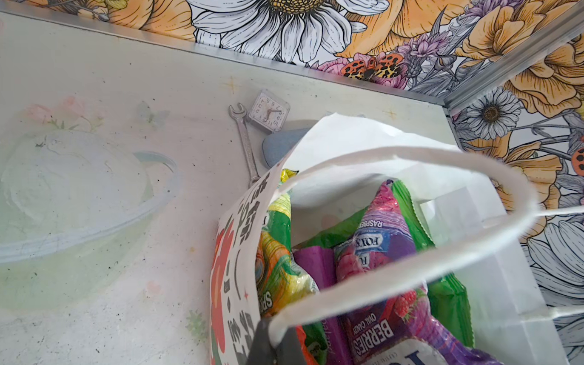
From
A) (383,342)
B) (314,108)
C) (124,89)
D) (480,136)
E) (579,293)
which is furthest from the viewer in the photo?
(480,136)

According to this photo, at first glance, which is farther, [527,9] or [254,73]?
[527,9]

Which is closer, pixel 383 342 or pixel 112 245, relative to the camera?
pixel 383 342

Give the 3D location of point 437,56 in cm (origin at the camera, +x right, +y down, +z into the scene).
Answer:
(32.7, -26.9, 66.3)

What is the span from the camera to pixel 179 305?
13.11 inches

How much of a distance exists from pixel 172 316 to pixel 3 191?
22.2 cm

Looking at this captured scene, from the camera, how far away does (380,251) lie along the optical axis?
230 millimetres

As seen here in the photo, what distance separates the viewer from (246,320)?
0.425 feet

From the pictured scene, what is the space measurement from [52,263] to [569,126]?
3.020 ft

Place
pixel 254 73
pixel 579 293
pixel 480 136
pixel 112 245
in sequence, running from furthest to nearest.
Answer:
pixel 480 136 → pixel 579 293 → pixel 254 73 → pixel 112 245

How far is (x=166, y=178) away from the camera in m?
0.378

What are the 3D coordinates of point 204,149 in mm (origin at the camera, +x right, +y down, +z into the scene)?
(-132, -46, 419)

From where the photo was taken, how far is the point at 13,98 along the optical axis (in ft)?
1.068

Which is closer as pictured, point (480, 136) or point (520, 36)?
point (520, 36)

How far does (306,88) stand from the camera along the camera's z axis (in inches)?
22.28

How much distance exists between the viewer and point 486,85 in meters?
0.756

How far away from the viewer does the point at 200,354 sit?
32.7 centimetres

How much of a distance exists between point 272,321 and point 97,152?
1.186ft

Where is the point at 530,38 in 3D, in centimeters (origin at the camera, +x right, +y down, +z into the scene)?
(52.7, -30.1, 66.0)

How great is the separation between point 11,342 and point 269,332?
32.4 centimetres

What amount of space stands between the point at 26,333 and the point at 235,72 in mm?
425

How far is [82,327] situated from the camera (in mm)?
286

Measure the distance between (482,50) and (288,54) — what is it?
0.453 meters
